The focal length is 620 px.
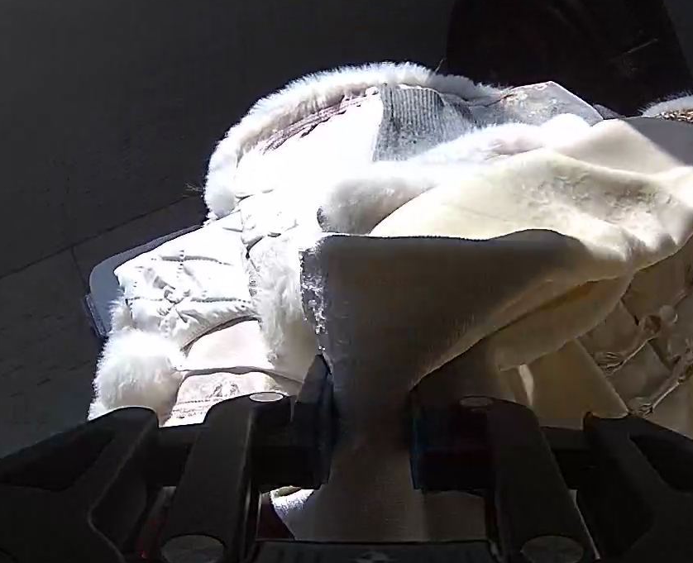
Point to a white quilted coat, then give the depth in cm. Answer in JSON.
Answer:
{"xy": [177, 298], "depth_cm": 34.8}

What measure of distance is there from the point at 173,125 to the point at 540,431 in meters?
1.101

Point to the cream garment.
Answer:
(533, 247)

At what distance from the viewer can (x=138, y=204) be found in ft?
3.855

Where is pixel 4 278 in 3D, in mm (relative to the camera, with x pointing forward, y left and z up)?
(1094, 680, -7)

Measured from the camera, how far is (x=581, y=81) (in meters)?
0.902

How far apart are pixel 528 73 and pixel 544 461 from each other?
1.048 meters

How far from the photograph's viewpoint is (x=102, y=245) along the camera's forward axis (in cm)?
115.1

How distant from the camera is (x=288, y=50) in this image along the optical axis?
1.106 meters

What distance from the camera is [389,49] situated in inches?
48.51

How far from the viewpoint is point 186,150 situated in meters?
1.145

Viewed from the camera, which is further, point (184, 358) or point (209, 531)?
point (184, 358)

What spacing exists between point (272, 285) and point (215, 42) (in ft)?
2.820

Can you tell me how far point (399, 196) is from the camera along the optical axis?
253 mm

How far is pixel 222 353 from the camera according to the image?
313 mm

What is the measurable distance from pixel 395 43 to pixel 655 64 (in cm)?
59.1

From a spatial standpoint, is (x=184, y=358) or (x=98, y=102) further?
(x=98, y=102)

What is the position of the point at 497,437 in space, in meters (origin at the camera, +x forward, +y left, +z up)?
(0.090, -0.023, -0.024)

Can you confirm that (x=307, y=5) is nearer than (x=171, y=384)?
No
